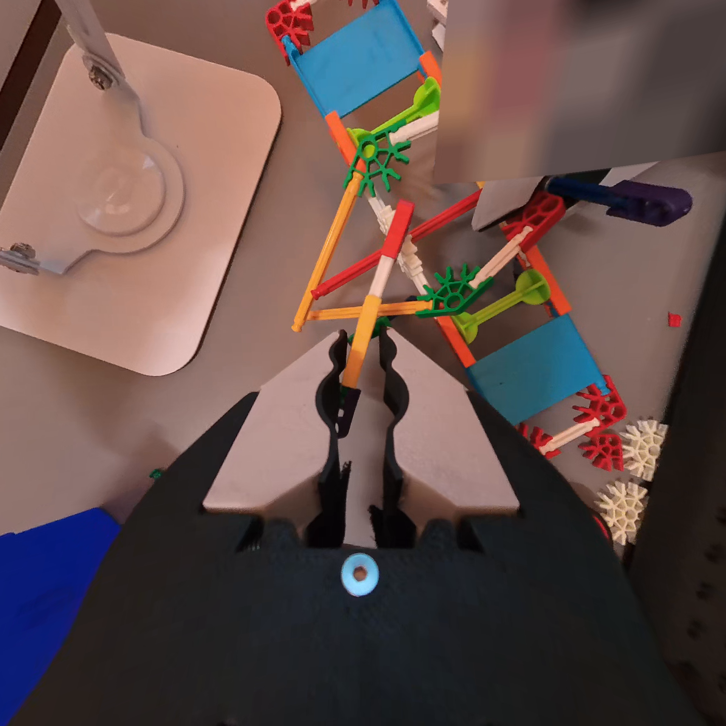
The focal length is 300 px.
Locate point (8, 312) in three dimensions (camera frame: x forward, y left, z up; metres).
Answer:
(0.212, 0.247, 0.035)

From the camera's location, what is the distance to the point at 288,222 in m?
0.215

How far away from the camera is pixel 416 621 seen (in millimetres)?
44

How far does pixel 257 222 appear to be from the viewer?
21.6cm

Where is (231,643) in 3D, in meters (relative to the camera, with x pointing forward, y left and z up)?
(0.042, 0.018, -0.039)

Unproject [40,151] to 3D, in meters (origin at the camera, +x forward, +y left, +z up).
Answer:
(0.219, 0.231, 0.151)

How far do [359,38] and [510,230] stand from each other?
0.119 metres

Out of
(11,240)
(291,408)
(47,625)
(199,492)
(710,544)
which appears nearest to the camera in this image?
(199,492)

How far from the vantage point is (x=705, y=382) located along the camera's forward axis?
18.6 cm

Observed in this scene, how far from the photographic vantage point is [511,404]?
0.152 m

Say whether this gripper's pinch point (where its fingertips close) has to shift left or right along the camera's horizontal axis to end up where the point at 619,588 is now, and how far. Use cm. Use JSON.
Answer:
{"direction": "right", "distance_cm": 4.3}

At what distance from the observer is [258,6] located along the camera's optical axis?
0.742 feet

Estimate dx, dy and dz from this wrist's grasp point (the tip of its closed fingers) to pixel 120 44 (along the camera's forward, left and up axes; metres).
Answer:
(0.072, 0.178, 0.218)

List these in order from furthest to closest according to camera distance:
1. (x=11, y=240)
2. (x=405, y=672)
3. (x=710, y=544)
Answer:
(x=11, y=240)
(x=710, y=544)
(x=405, y=672)

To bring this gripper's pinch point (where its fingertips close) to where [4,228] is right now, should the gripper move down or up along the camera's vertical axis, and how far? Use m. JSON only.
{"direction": "up", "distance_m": 0.079}

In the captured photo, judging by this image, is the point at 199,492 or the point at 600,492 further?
the point at 600,492

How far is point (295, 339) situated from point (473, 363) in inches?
4.64

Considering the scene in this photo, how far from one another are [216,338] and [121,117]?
0.172 m

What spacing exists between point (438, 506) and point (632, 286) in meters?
0.233

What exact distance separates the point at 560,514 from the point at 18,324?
322mm

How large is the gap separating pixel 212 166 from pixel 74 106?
111 millimetres

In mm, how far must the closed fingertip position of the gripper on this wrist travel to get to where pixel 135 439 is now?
178

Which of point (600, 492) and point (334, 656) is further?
point (600, 492)

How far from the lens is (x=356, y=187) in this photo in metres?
0.148

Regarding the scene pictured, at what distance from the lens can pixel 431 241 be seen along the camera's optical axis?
212 mm

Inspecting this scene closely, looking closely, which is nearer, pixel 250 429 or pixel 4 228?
pixel 250 429

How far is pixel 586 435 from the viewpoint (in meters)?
0.196
